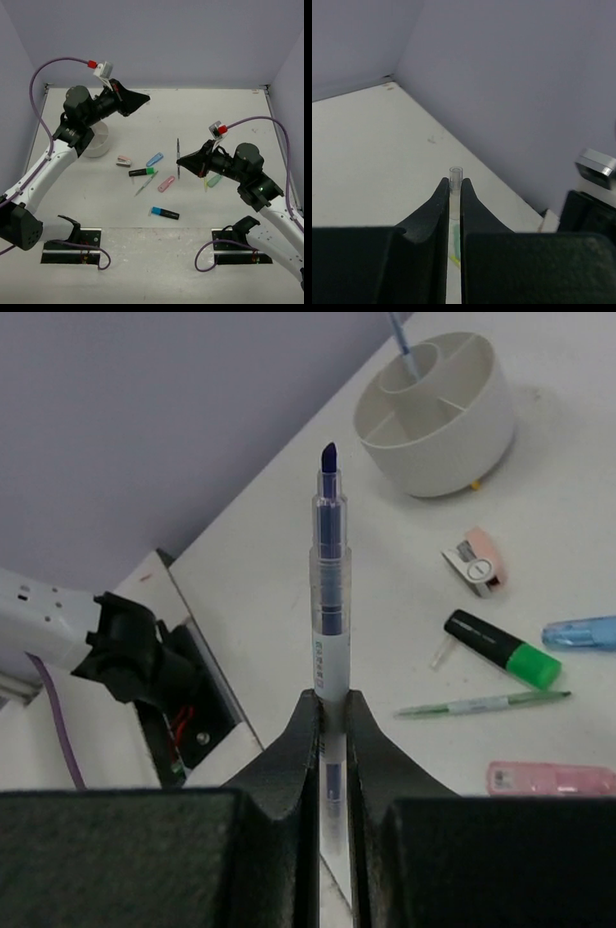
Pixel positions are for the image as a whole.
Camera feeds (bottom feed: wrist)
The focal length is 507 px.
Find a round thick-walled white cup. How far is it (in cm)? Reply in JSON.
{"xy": [434, 421], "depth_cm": 47.6}
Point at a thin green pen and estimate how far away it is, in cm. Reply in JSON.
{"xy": [479, 701], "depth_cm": 40.4}
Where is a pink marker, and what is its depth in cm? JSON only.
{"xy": [556, 777], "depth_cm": 34.3}
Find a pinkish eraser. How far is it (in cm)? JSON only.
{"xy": [475, 563], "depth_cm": 43.8}
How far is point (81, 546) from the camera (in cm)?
73.0
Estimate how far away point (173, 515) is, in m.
0.77
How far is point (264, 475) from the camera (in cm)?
73.8
